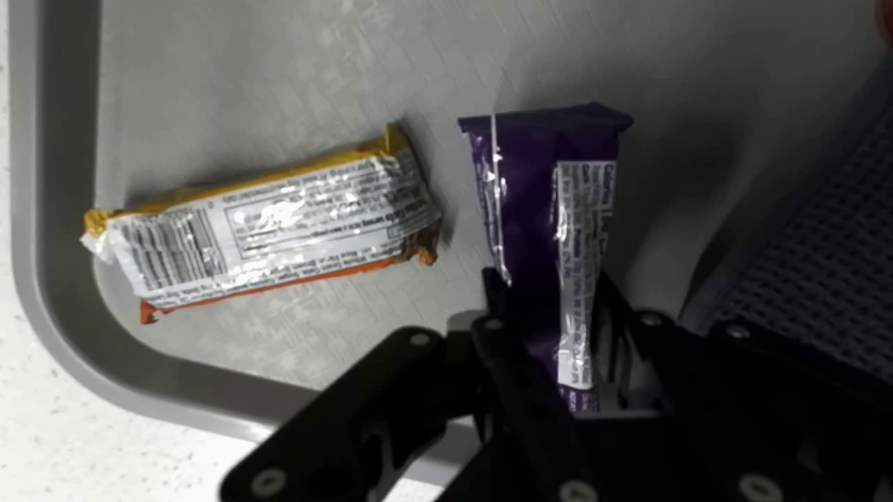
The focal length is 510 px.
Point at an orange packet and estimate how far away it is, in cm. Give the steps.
Position in the image: (279, 226)
Edge pixels: (125, 276), (430, 188)
Size in pixels = √((430 − 125)² + (276 − 188)²) = 317 px
True size ≈ 11.1 cm
Distance from the camera = focal length × true size ÷ size in pixels = 510 × 11.1 ÷ 317 = 17.9 cm
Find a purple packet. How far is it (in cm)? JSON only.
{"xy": [530, 187], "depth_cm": 14.0}
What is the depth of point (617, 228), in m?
0.189
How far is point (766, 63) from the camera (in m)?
0.170
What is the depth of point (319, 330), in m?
0.207
